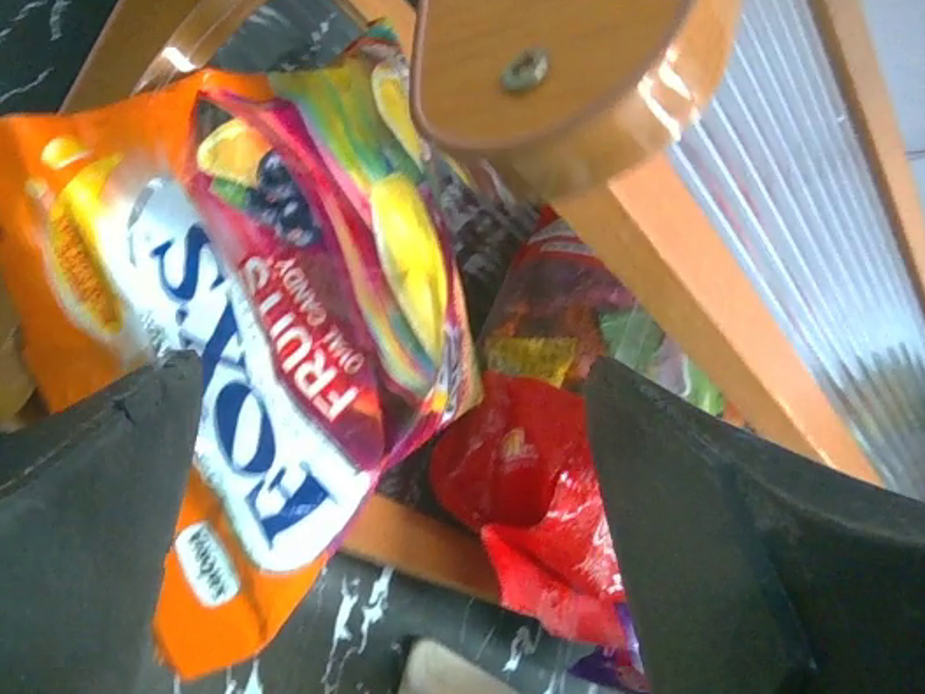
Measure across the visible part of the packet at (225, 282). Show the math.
True size ≈ 12.0 cm
Endpoints: (170, 86), (311, 585)
Apparent size = √((311 - 170)² + (585 - 86)²) = 519 px
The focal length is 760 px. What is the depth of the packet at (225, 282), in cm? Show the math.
Distance from the camera = focal length × true size / apparent size = 760 × 12.0 / 519 = 17.6 cm
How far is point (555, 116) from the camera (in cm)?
8.4
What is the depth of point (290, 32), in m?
0.265
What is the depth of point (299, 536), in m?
0.172
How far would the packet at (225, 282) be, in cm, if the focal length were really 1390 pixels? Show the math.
Distance from the camera = focal length × true size / apparent size = 1390 × 12.0 / 519 = 32.1 cm
